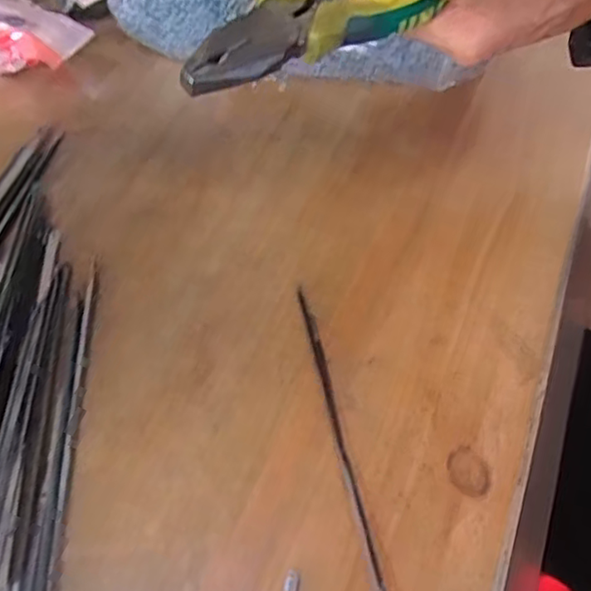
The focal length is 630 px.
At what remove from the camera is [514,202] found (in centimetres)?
35.1

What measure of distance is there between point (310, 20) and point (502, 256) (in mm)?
168

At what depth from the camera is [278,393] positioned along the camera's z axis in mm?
287

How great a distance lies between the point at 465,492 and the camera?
0.873 ft

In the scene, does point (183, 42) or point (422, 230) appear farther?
point (183, 42)

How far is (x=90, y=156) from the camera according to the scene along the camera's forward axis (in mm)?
369

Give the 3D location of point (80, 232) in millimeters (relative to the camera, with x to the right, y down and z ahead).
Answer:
(-108, -34, 341)

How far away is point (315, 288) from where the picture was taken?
1.045 ft

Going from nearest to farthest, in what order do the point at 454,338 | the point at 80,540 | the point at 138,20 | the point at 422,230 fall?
the point at 80,540 < the point at 454,338 < the point at 422,230 < the point at 138,20

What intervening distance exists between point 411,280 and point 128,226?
0.15 m

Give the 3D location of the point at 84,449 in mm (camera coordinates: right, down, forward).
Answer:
(-86, 63, 281)

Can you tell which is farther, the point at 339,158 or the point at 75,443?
the point at 339,158

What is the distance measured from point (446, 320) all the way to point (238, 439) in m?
0.11

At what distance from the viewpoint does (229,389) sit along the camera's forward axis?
11.49 inches

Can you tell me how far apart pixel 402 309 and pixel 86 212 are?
174 mm

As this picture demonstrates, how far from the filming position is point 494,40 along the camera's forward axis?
243 millimetres

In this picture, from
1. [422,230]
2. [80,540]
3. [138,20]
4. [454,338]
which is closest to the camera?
[80,540]

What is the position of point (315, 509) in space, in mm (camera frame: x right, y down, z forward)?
(10, 86, 260)

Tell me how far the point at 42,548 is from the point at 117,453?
4.1 cm

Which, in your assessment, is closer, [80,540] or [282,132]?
[80,540]

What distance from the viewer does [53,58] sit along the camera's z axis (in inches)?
14.65

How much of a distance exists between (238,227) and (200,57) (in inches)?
5.18

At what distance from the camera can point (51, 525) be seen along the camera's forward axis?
26.6 centimetres
